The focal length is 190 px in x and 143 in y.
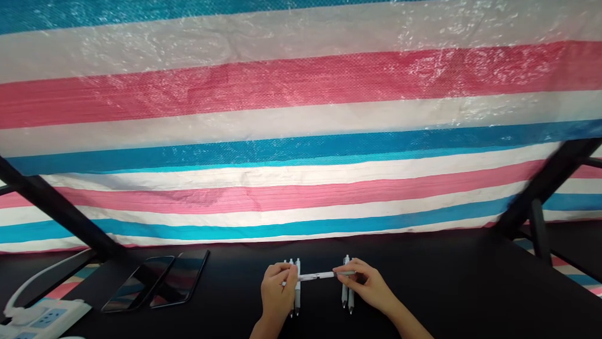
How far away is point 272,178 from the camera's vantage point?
1.218 ft

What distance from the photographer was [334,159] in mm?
332

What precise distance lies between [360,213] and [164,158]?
16.23 inches

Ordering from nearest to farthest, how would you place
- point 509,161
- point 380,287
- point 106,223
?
point 380,287
point 509,161
point 106,223

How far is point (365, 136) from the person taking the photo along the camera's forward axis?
1.021 feet

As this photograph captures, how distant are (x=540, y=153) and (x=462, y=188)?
0.612 ft

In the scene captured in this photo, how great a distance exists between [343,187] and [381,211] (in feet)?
0.43

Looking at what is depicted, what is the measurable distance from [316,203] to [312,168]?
104mm

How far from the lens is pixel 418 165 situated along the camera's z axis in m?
0.35

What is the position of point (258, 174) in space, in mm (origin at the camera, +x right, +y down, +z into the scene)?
(-82, 15, 370)

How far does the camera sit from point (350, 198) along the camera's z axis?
1.261 ft

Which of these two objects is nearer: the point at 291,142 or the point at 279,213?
the point at 291,142

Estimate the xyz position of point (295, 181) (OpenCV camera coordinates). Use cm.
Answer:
(-1.0, 3.2, 37.0)

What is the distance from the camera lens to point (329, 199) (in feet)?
1.25

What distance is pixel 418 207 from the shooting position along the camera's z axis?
0.42m

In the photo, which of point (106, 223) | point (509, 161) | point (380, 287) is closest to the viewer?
point (380, 287)

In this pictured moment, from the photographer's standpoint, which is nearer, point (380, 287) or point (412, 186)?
point (380, 287)

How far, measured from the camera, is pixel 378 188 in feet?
1.24

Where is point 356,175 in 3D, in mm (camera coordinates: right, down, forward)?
(109, 15, 356)

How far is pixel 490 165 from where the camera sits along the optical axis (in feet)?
1.22

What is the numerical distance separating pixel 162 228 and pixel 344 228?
1.534 feet

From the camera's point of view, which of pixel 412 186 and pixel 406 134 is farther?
pixel 412 186

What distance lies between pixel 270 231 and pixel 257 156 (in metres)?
0.26
